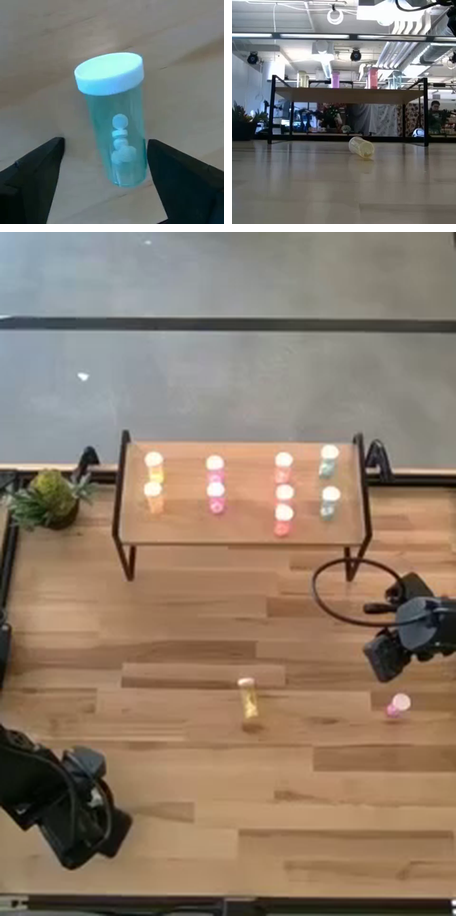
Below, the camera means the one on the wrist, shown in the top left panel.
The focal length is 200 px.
The depth of the green medicine bottle at x=118, y=133 is 3.5 in.
Relative to the camera, the point at x=52, y=138 sits at a depth of 3.9 in.
The green medicine bottle at x=118, y=133 lies at a distance from the point at x=195, y=200 of about 1.5 in.
Depth comparison of the point at x=218, y=71 and the point at x=195, y=200: the farther is the point at x=218, y=71.
Of the point at x=159, y=187 and the point at x=204, y=176, the shallower in depth is the point at x=204, y=176.
The estimated depth of the point at x=41, y=146 from the camera is 3.4 in.
Seen from the camera, the point at x=2, y=110 lies at a depth of 3.4 in.
